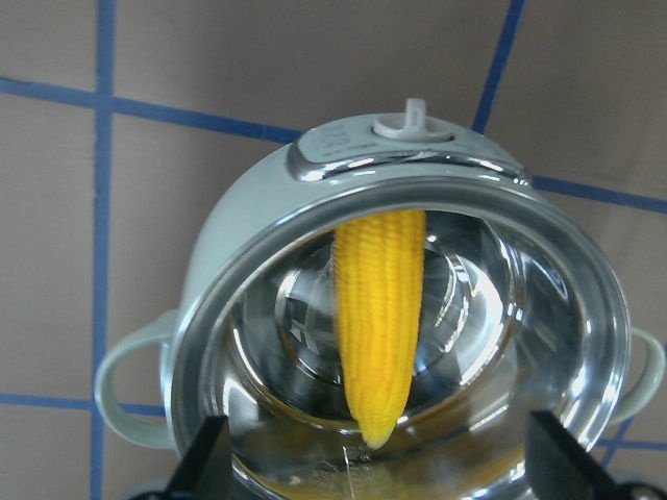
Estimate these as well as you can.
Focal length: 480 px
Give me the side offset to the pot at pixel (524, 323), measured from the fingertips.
From here, 10.4 cm right.
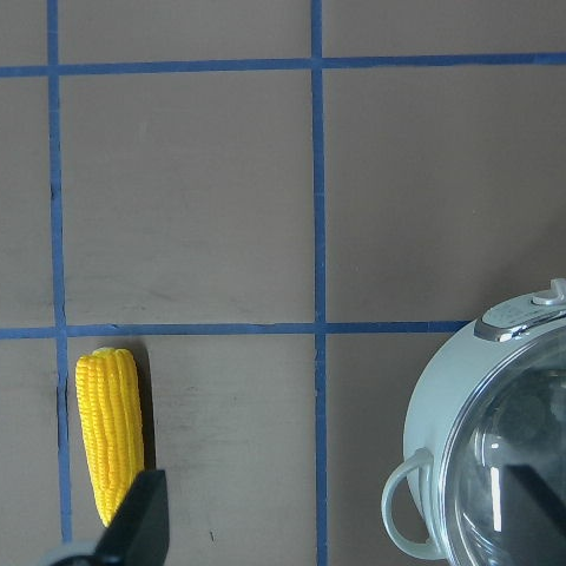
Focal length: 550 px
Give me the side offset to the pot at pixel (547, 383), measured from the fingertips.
From here, 20.3 cm right.
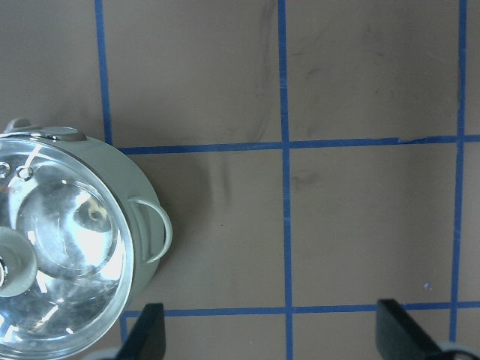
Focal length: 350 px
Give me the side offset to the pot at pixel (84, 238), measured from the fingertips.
From here, 21.2 cm left.
